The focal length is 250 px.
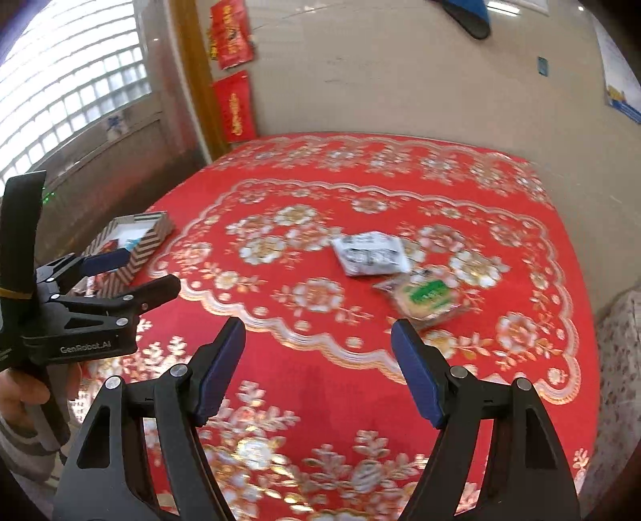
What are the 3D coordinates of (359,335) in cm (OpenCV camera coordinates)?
(3.6, 6.2, 20.3)

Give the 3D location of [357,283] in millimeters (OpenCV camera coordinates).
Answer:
(40, 21, 244)

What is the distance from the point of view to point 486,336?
174mm

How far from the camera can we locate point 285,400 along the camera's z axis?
0.171 m

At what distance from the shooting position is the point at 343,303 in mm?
230

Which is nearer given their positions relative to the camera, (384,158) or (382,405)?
(382,405)

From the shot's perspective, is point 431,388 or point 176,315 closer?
point 431,388

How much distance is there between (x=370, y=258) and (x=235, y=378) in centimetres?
16.7

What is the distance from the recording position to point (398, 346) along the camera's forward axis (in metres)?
0.105

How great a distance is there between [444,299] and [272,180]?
0.377 meters

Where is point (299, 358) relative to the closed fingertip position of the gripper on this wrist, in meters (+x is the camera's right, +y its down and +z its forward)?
(-0.017, 0.045, 0.067)

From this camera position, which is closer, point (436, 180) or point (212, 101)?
point (436, 180)

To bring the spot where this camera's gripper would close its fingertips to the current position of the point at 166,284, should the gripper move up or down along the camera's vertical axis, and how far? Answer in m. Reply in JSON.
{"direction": "up", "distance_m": 0.021}

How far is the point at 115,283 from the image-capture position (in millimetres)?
272

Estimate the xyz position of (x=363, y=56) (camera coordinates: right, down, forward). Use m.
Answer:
(0.118, -0.522, 0.456)

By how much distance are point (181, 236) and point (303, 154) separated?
1.082 ft

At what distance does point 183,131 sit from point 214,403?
0.932 m

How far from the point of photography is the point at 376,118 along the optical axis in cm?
56.8

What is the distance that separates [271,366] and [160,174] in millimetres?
800

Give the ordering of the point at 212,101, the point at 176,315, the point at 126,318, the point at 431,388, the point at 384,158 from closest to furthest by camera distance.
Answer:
the point at 431,388, the point at 126,318, the point at 176,315, the point at 384,158, the point at 212,101

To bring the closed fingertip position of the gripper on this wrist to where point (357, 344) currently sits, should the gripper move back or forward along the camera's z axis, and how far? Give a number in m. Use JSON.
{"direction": "forward", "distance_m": 0.068}

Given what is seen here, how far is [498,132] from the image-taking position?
0.425 m

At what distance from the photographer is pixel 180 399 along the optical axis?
60mm

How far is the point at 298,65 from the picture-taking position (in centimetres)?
53.9

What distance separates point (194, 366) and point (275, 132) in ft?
2.652

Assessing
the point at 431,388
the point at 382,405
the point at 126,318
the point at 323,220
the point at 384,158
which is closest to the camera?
the point at 431,388

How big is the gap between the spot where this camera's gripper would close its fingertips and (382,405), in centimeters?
8.9
